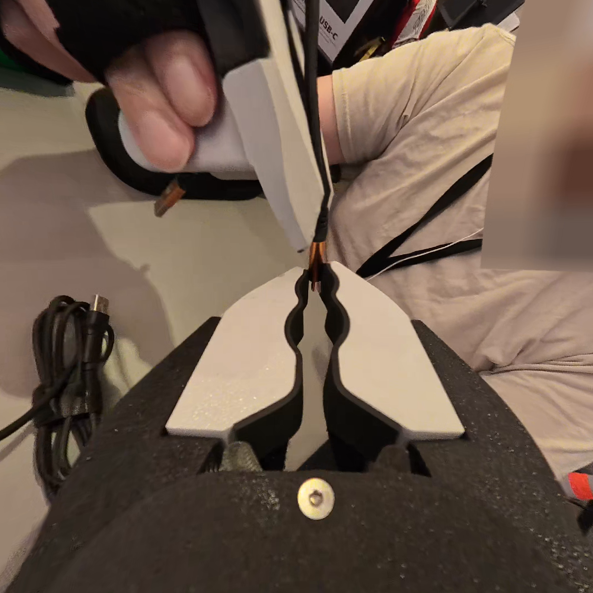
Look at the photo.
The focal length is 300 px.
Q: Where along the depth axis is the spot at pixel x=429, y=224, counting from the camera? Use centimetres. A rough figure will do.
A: 33 centimetres or so.
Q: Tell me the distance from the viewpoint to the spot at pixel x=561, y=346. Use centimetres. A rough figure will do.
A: That's 24 centimetres.
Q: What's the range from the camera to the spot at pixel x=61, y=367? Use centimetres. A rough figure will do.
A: Roughly 21 centimetres.
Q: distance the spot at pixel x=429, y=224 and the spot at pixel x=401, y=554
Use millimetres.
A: Looks like 342 millimetres.
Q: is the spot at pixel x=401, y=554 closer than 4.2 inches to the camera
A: Yes
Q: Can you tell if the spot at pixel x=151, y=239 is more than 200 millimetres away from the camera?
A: Yes
